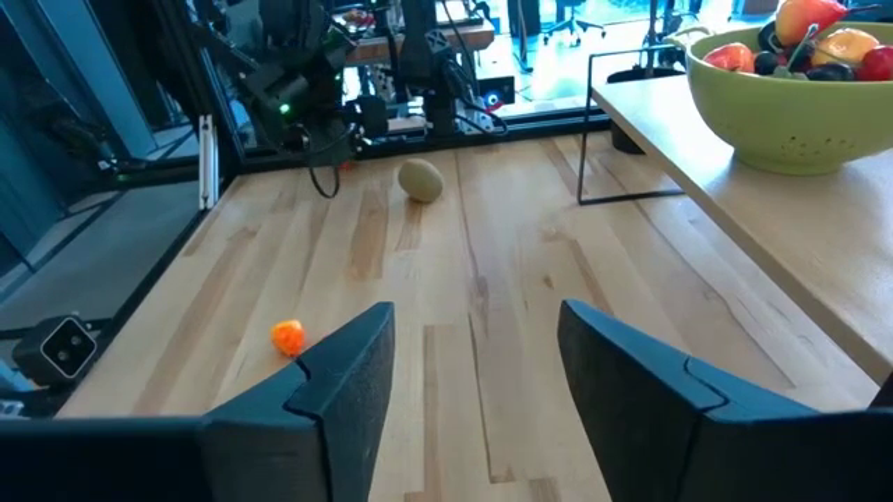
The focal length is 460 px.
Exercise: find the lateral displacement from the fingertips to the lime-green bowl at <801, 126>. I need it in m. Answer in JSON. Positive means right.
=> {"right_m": 0.184}
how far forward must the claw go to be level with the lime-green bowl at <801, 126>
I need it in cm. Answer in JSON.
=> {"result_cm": 15.9}
